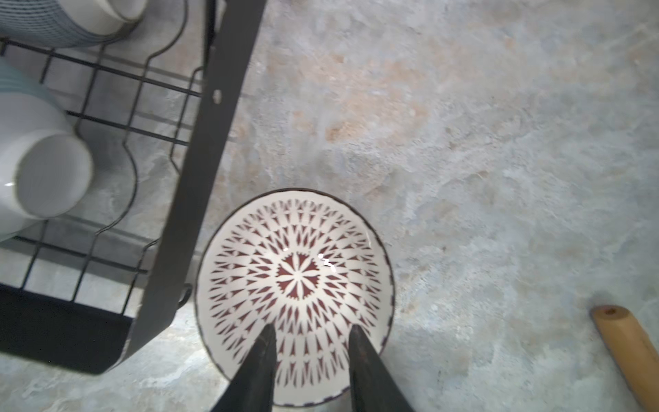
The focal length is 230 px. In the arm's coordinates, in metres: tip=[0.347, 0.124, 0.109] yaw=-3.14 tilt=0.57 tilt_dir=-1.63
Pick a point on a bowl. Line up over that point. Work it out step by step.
Bowl: at (295, 285)
Where the gripper would land: (312, 288)
Offset right in the picture ≈ -0.013 m
Offset up in the picture ≈ 0.002 m
Picture right, in the arm's axes = (cos(yaw), sin(yaw)) = (cos(-3.14), sin(-3.14)) = (-1.000, -0.002)
Picture up, in the arm's axes = (-sin(yaw), cos(yaw)) = (0.002, -1.000)
Move = offset right * picture right + offset up * picture up = -0.013 * (-1.000, -0.002) + 0.002 * (0.002, -1.000) = (0.013, -0.002) m
Goal = tip + move = (0.347, 0.124) + (0.013, -0.002) = (0.360, 0.122) m
Distance to move = sqrt(0.013^2 + (-0.002)^2) = 0.013 m
Already lined up (within 0.02 m)? 0.013 < 0.02, so yes
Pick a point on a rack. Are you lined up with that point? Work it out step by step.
Rack: at (199, 178)
Where the gripper would land: (312, 288)
Offset right in the picture ≈ -0.077 m
Offset up in the picture ≈ 0.074 m
Picture right, in the arm's axes = (cos(yaw), sin(yaw)) = (cos(-3.14), sin(-3.14)) = (-1.000, -0.002)
Picture up, in the arm's axes = (-sin(yaw), cos(yaw)) = (0.002, -1.000)
Move = offset right * picture right + offset up * picture up = -0.077 * (-1.000, -0.002) + 0.074 * (0.002, -1.000) = (0.077, -0.074) m
Goal = tip + move = (0.347, 0.124) + (0.077, -0.074) = (0.424, 0.050) m
Distance to move = sqrt(0.077^2 + (-0.074)^2) = 0.107 m
Lined up (within 0.02 m)? 0.107 >= 0.02, so no
